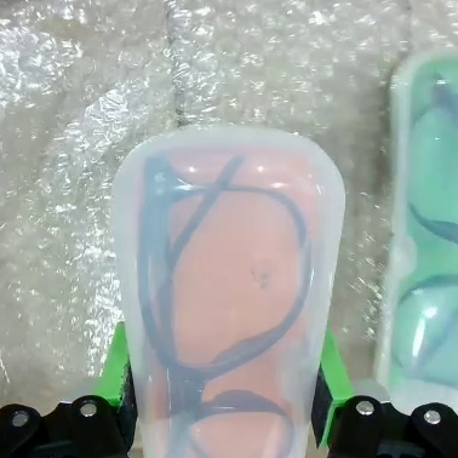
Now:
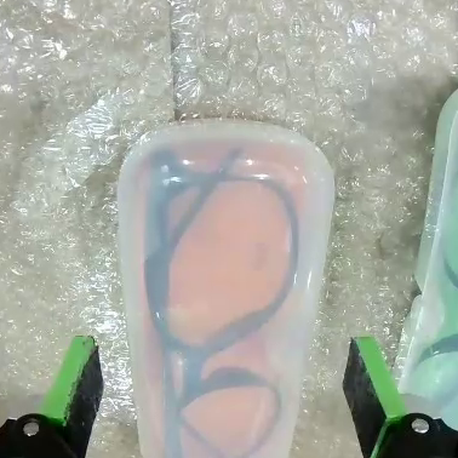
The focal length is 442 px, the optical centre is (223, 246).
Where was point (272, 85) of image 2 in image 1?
[252, 69]
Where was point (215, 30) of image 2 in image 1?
[203, 27]
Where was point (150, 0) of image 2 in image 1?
[151, 5]
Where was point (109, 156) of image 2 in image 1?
[121, 136]
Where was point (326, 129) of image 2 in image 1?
[301, 103]
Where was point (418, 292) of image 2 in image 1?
[393, 239]
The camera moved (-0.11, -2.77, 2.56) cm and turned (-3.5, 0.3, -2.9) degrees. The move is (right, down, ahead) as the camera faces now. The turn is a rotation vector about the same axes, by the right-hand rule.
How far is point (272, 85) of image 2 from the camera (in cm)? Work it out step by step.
In image 1: (252, 69)
Lens distortion: too large to triangulate
Estimated depth ≈ 13.5 cm
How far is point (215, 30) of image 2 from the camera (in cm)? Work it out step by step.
In image 1: (203, 27)
Lens distortion: too large to triangulate
Estimated depth ≈ 12.8 cm
